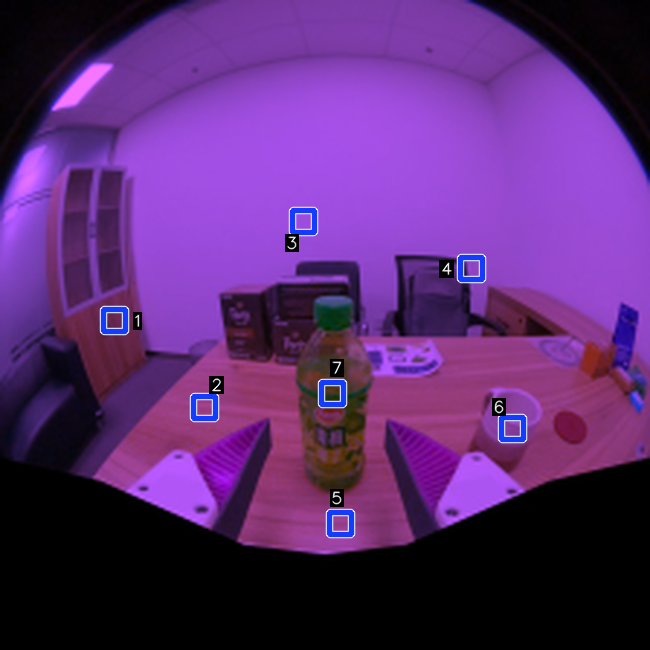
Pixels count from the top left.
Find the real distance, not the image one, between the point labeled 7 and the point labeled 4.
1681 mm

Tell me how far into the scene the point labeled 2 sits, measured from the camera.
400 mm

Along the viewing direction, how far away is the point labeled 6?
188 mm

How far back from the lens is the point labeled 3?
1547 mm

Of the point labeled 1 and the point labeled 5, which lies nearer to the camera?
the point labeled 5

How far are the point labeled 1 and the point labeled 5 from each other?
2551 mm

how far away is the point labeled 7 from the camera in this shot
186 mm

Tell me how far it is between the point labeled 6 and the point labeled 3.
1596 mm

